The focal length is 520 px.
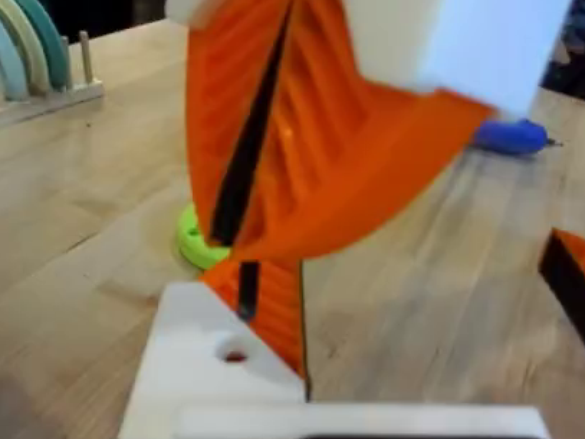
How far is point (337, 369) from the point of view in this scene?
34.7 cm

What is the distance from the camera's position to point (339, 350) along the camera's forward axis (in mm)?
360

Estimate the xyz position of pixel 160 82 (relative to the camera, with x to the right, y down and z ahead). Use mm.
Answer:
(-166, -172, 664)

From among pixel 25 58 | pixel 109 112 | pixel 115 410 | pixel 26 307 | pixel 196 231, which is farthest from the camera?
pixel 109 112

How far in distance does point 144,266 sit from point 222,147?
28.2cm

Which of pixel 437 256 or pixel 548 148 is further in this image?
pixel 548 148

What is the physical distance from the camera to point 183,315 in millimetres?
115

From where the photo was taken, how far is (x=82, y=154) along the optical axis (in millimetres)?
509

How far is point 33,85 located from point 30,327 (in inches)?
11.96

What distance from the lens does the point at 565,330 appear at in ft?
1.337

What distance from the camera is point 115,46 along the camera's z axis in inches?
29.07

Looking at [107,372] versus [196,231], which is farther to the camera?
[196,231]

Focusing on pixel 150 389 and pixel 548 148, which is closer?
pixel 150 389

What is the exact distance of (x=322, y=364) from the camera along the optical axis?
1.140 ft

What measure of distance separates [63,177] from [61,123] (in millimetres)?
105

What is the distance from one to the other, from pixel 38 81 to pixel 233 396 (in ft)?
1.756

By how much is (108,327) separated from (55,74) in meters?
0.328

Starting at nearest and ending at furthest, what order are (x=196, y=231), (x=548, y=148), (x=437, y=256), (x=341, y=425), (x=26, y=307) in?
(x=341, y=425) → (x=26, y=307) → (x=196, y=231) → (x=437, y=256) → (x=548, y=148)

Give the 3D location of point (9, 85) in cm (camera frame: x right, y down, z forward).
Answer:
(-27.9, -13.2, 52.2)

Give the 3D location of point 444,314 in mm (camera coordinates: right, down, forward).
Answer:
(118, 73, 403)

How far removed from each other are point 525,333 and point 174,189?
12.64 inches

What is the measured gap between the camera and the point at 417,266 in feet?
1.457

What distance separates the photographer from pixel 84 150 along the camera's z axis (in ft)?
1.694
